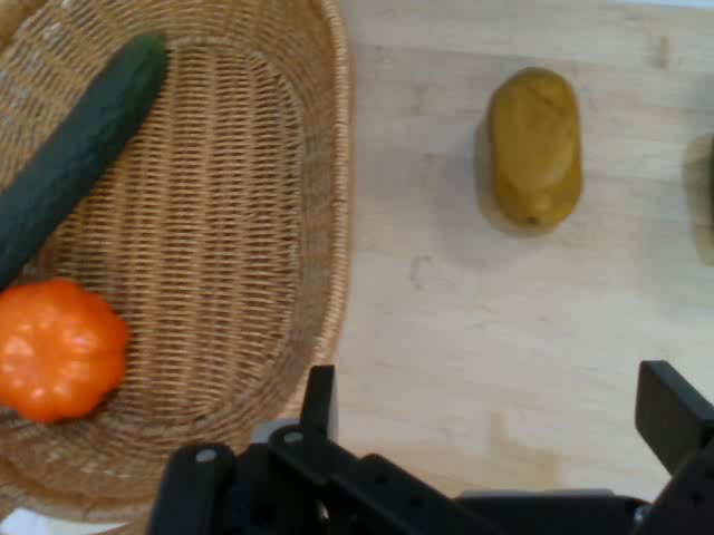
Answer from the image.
Prompt: I'm wondering how far the orange pumpkin at x=59, y=348 is from the cucumber at x=77, y=151. Measure in cm. Leave out the unit.
Response: 12.2

Prompt: What is the distance between the camera and the cucumber at x=77, y=151? Measure in cm. Leave out the unit.
Response: 41.3

Prompt: How far from the camera would you say the orange pumpkin at x=59, y=348 is? Measure in cm. Leave out the unit.
Response: 37.6

Prompt: Find the distance between pixel x=198, y=200 and the camera. Measure in cm. Leave out the unit.
Response: 44.7

Prompt: Looking at this photo, is the brownish-yellow vegetable at x=534, y=146 or pixel x=161, y=183 farther from where the picture was taken?
Response: pixel x=161, y=183

Prompt: Which one is closer to the lens, pixel x=485, y=394 or pixel x=56, y=73, in this image?
Response: pixel x=485, y=394

